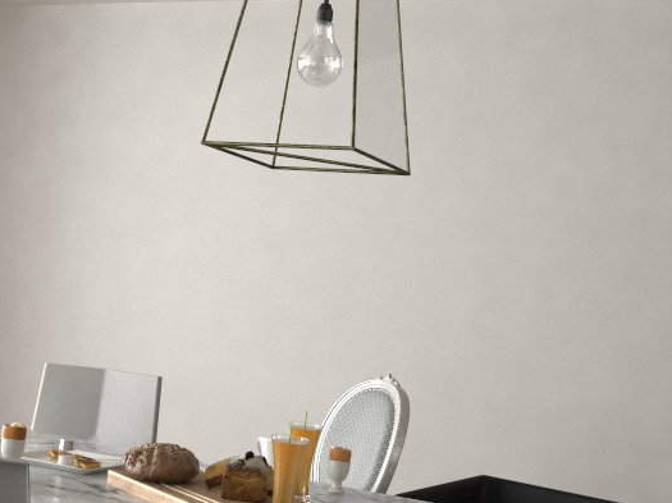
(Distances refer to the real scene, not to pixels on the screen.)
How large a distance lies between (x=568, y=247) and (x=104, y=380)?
2.17 metres

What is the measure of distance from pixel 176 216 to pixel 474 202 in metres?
1.45

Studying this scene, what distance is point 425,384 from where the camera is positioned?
4866 millimetres

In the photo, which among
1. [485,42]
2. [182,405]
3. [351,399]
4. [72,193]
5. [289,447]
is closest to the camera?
[289,447]

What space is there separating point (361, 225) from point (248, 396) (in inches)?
37.0

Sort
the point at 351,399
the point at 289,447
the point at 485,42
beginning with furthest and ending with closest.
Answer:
the point at 485,42 > the point at 351,399 > the point at 289,447

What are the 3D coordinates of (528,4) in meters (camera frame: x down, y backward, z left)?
(-1.01, -4.85, -0.79)

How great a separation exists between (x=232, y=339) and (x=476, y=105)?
1518mm

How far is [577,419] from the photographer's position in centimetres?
461

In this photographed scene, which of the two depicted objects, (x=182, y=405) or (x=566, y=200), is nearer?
(x=566, y=200)

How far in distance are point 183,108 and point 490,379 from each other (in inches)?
77.1

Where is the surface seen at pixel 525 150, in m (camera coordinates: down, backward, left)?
(-0.41, -4.79, -0.78)

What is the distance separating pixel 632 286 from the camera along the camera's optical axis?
180 inches

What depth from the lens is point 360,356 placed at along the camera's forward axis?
499cm

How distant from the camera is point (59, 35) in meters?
5.76

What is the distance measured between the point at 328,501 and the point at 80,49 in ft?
12.7

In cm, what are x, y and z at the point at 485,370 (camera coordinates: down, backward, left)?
(50, -477, -62)

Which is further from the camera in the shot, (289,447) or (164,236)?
(164,236)

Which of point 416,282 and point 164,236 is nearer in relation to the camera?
point 416,282

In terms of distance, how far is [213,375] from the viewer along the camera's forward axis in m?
5.26

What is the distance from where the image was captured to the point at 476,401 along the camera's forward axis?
15.7ft

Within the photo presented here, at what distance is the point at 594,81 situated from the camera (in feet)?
15.5

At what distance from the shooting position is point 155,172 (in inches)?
216
